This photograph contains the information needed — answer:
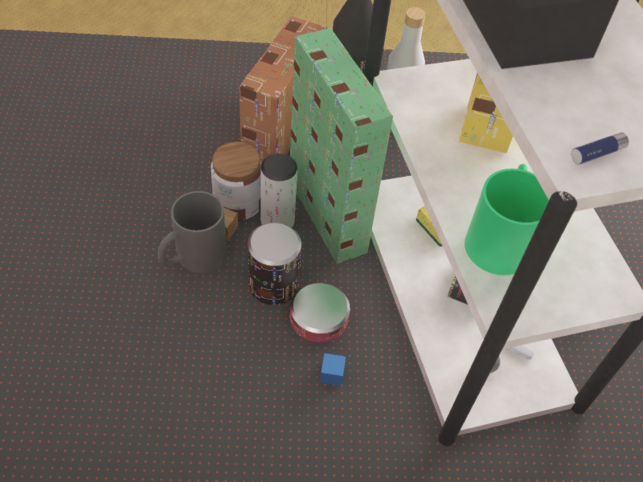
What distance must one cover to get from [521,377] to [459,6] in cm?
53.3

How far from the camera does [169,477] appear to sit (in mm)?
968

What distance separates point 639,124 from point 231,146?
63.9cm

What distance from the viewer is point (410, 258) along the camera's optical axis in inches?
46.17

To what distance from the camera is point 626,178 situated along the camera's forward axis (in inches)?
25.35

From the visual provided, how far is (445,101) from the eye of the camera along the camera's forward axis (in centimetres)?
103.6

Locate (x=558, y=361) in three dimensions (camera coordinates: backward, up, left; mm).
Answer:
(-1082, -169, -333)

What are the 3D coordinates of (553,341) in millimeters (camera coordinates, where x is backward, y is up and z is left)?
(-1122, -146, -338)

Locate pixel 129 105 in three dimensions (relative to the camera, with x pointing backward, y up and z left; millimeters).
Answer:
(-1354, 239, 338)

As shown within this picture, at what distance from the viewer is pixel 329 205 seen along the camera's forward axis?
1.121 meters

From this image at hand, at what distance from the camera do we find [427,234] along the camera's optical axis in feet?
3.942

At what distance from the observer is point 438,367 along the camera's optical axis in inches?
41.91

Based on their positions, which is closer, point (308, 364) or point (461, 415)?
point (461, 415)

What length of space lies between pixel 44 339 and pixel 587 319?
0.717 m

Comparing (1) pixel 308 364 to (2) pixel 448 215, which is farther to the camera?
(1) pixel 308 364

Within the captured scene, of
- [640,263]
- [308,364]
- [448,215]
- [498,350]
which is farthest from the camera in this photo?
[640,263]

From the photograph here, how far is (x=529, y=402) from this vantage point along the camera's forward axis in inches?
40.99

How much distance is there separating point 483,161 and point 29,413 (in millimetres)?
673

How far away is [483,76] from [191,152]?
68.1 centimetres

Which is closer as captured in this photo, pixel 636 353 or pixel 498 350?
pixel 498 350

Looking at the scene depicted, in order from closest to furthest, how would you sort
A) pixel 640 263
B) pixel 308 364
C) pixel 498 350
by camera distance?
pixel 498 350 < pixel 308 364 < pixel 640 263

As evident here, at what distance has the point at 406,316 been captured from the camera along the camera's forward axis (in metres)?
1.111

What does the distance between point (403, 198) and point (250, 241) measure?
0.994 feet
